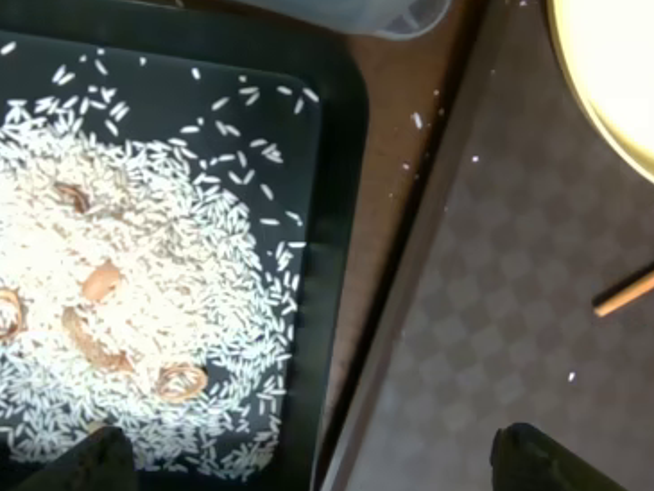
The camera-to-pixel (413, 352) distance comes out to 247 mm.
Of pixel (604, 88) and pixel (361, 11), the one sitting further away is pixel (604, 88).
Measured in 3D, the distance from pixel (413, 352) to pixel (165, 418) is 106 mm.
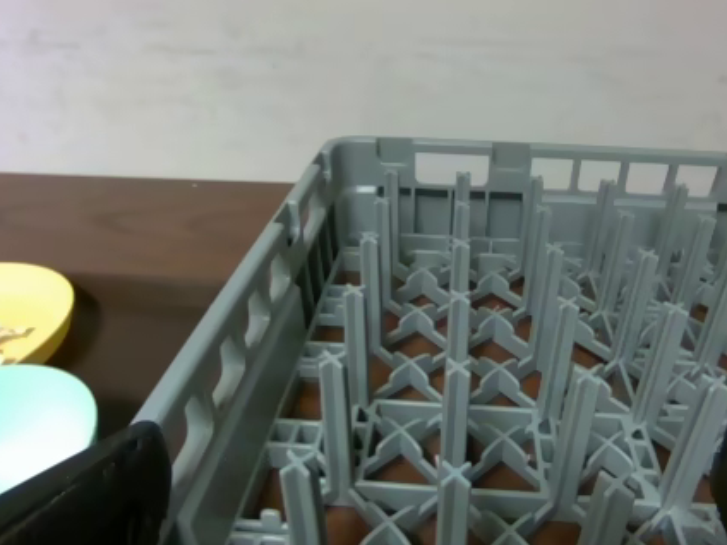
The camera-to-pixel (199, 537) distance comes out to 228 mm.
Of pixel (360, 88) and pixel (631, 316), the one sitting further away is pixel (360, 88).
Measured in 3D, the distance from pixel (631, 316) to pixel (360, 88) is 359 mm.
